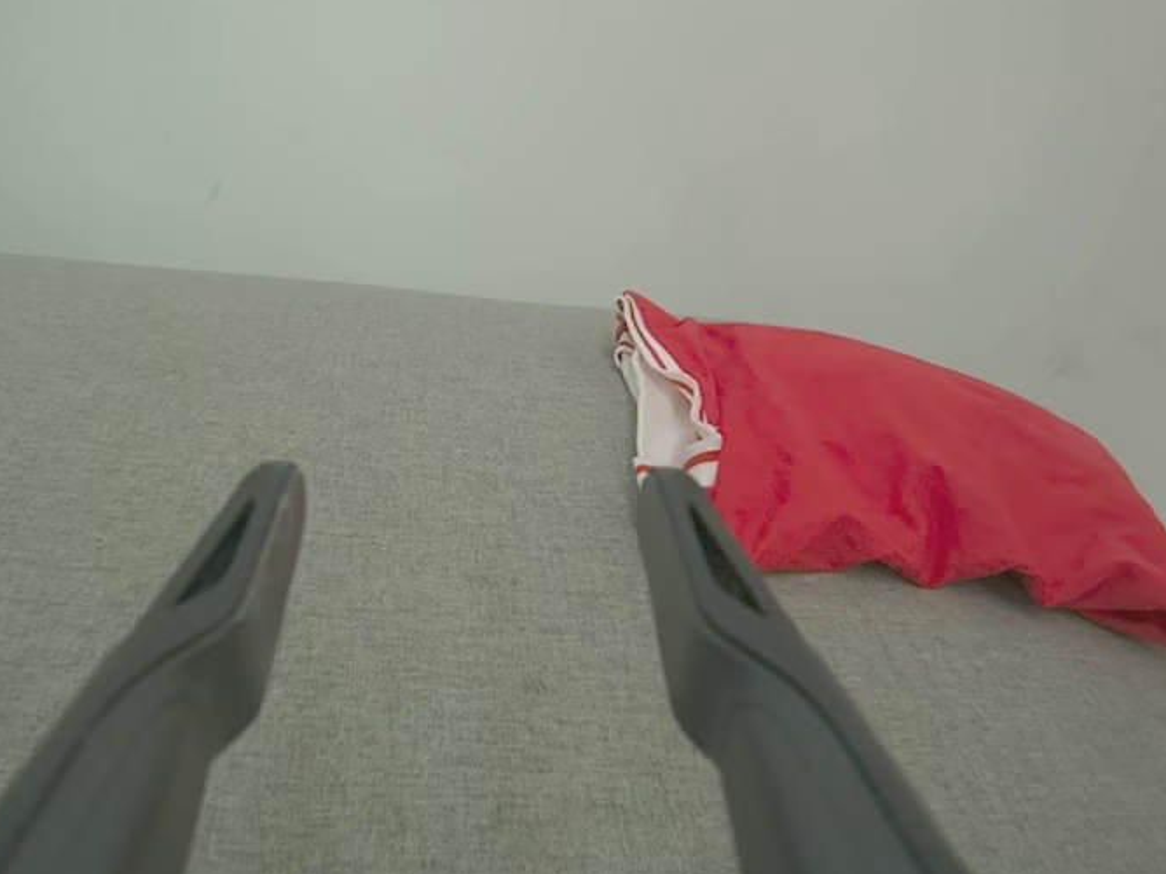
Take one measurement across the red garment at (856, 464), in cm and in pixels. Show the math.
Physical span ≈ 19.3 cm
Opposite edges: (640, 419), (1165, 530)
Span in the image = √((1165 − 640)² + (530 − 419)²) = 537 px
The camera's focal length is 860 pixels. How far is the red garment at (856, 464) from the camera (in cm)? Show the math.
Distance = focal length × physical span / span in the image = 860 × 19.3 / 537 = 30.9 cm
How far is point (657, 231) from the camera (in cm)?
65.7
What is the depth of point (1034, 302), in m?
0.706
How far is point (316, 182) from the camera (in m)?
0.626
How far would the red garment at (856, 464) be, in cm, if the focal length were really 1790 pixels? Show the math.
Distance = focal length × physical span / span in the image = 1790 × 19.3 / 537 = 64.3 cm
